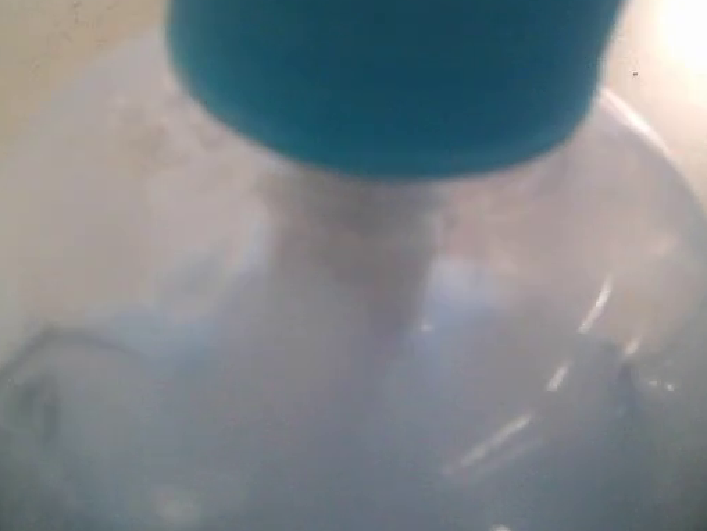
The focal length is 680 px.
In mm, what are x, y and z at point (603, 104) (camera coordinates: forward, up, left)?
(386, 90, -140)

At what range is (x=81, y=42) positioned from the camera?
0.414 metres

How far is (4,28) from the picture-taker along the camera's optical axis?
1.388 feet

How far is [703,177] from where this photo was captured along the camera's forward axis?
0.347 metres

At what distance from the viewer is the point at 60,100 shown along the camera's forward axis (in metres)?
0.365

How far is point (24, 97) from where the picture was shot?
375 mm

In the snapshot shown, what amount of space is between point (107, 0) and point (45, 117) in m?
0.140

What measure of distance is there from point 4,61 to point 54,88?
0.047 m

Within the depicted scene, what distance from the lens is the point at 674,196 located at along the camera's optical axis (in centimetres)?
33.3

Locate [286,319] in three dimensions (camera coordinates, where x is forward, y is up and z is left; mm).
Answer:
(264, -20, 26)

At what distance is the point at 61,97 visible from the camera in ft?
1.199

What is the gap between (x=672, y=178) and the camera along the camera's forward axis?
13.47 inches

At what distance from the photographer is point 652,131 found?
369 mm

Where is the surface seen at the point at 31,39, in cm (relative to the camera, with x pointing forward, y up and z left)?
(41.5, 14.1, 20.2)
